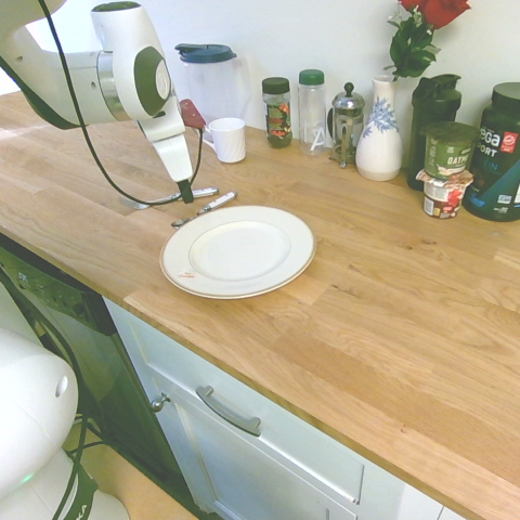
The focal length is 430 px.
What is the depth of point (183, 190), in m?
0.81
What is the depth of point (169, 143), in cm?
69.2
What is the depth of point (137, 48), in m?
0.58
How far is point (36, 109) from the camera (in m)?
0.57
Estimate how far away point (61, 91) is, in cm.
56.2
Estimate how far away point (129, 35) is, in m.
0.58
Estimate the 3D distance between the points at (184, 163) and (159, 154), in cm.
4.2
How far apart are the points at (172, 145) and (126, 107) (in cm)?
11.4
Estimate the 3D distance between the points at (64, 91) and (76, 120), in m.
0.04
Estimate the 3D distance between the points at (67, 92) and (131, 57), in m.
0.10
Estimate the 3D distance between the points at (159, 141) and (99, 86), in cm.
13.5
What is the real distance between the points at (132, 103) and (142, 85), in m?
0.03
